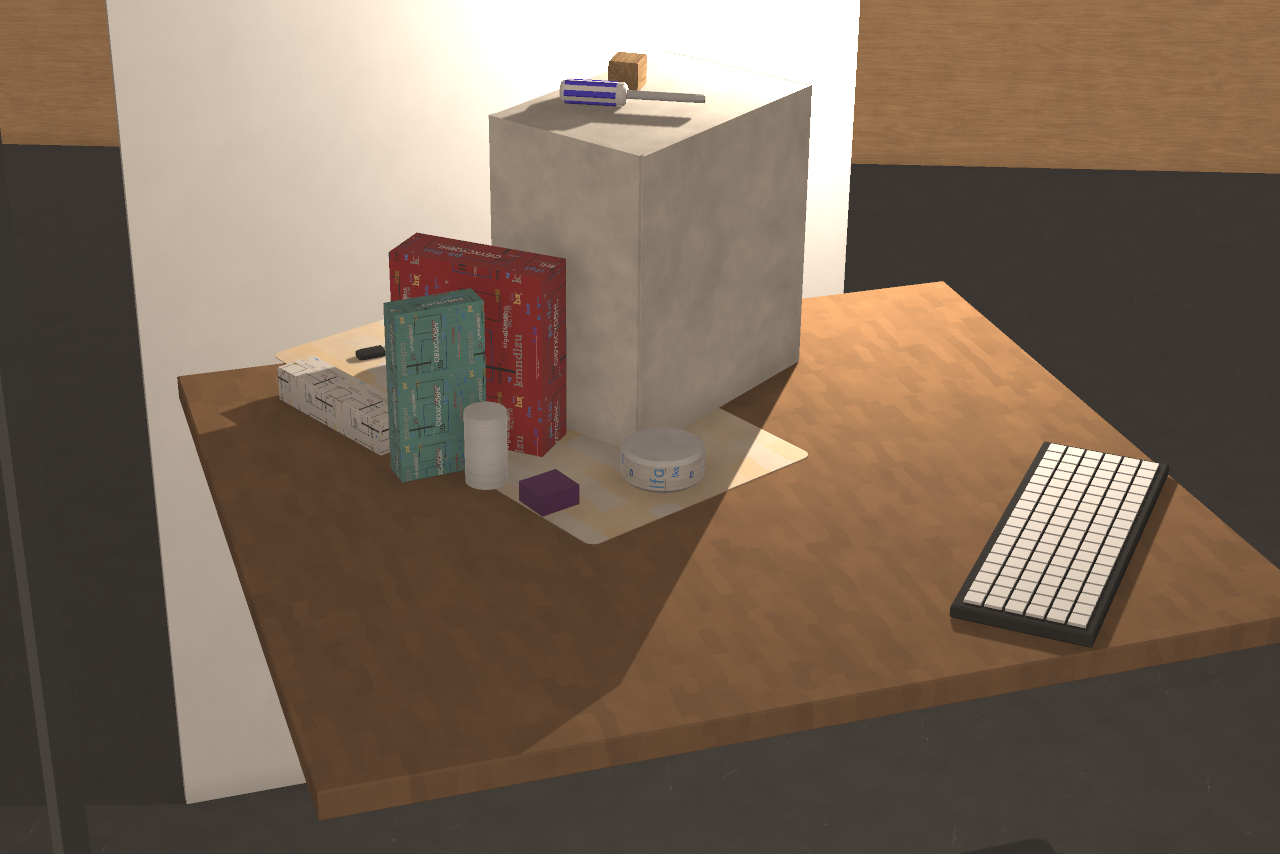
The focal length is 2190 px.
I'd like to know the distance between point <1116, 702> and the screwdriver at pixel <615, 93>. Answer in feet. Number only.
4.9
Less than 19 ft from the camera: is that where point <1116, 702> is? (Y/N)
Y
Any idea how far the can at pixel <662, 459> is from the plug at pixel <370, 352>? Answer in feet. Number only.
1.5
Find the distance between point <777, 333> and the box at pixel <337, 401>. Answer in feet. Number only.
1.6
